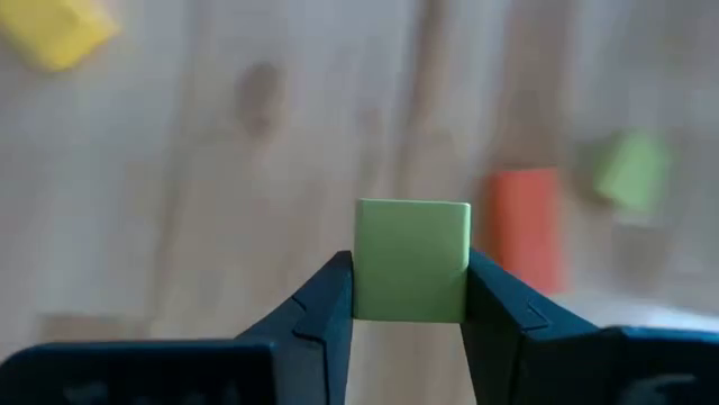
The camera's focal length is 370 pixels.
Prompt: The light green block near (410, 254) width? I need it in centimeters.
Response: 2.8 centimeters or so.

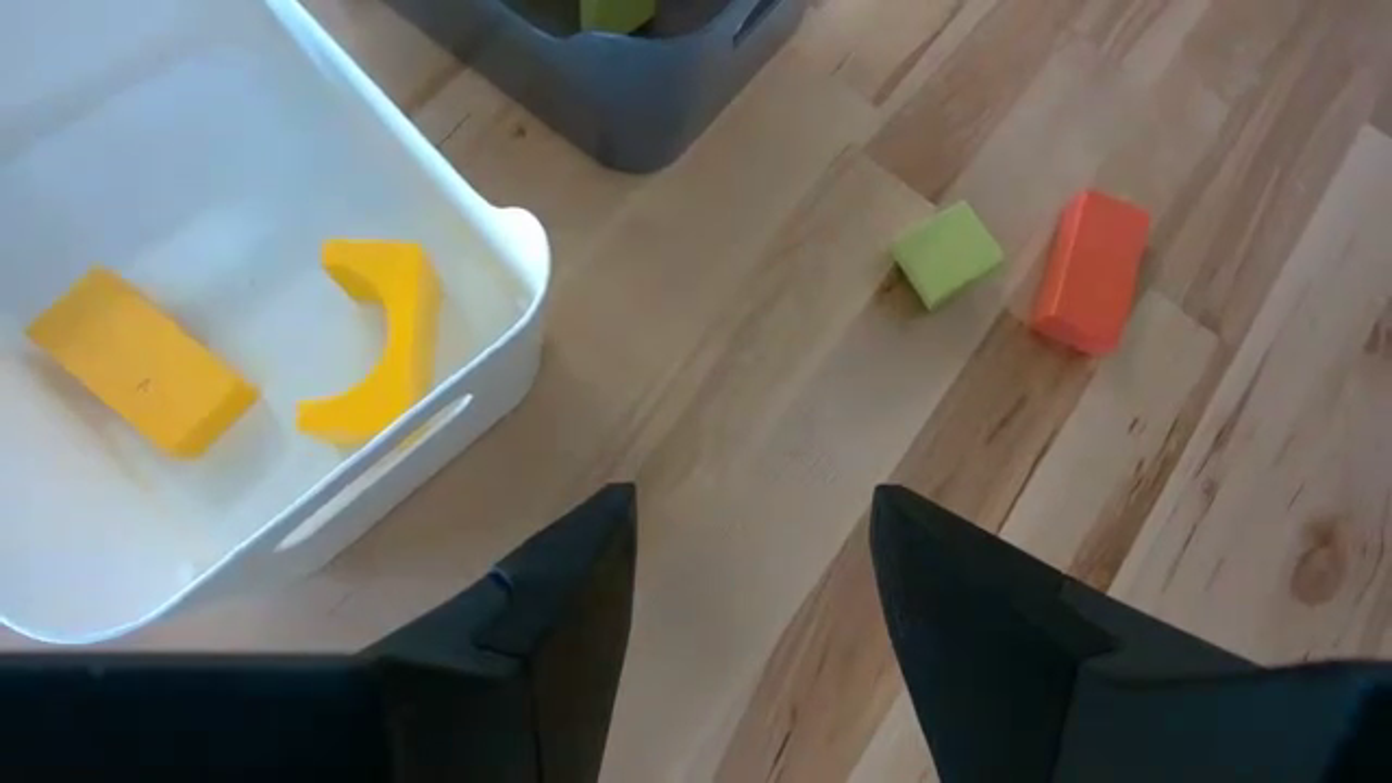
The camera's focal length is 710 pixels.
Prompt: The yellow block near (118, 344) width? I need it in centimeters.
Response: 3.0 centimeters or so.

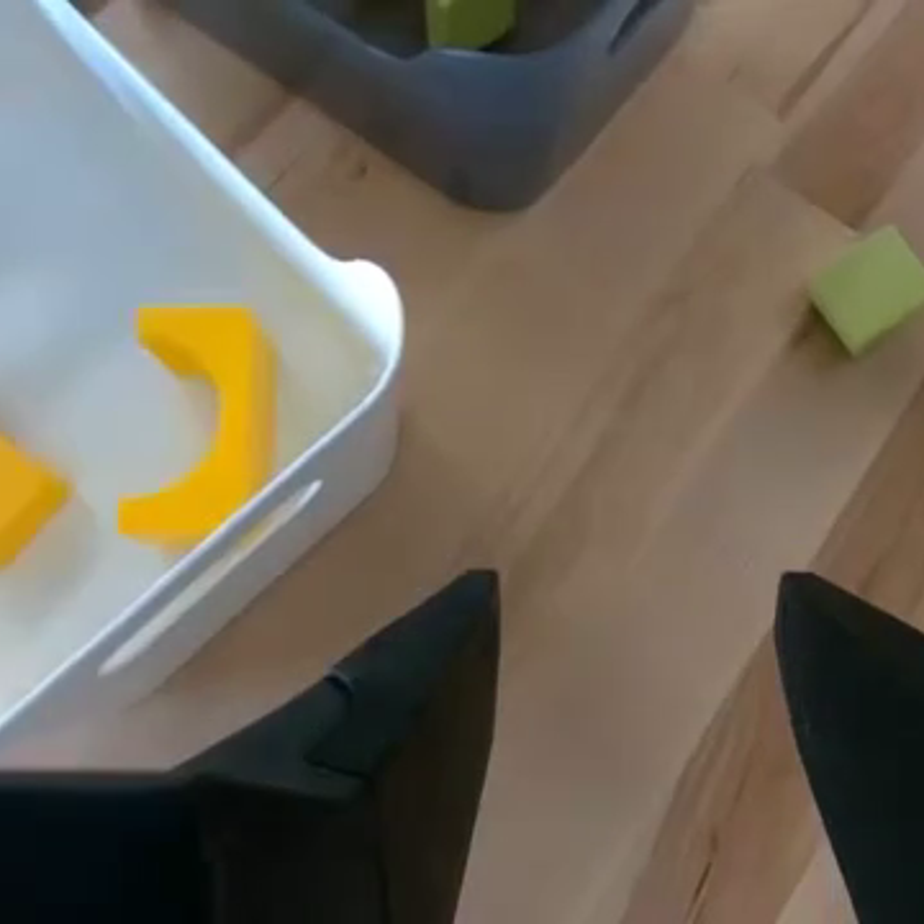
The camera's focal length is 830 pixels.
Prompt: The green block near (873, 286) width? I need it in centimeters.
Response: 3.7 centimeters or so.

